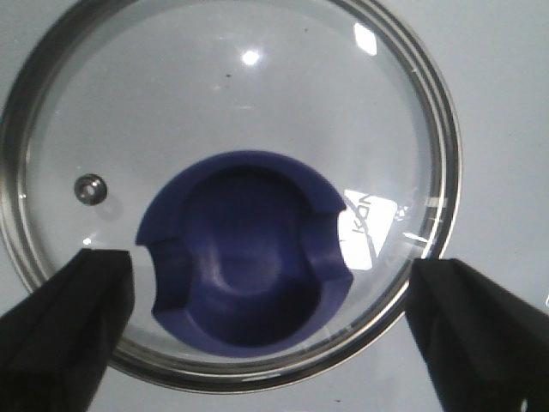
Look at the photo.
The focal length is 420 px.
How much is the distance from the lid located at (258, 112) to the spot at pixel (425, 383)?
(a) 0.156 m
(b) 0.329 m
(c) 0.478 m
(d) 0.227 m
(a) 0.156 m
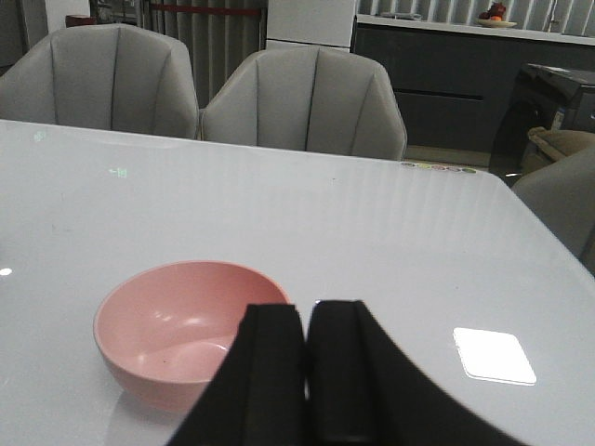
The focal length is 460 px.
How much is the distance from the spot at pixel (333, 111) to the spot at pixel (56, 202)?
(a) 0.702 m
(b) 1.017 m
(a) 0.702 m
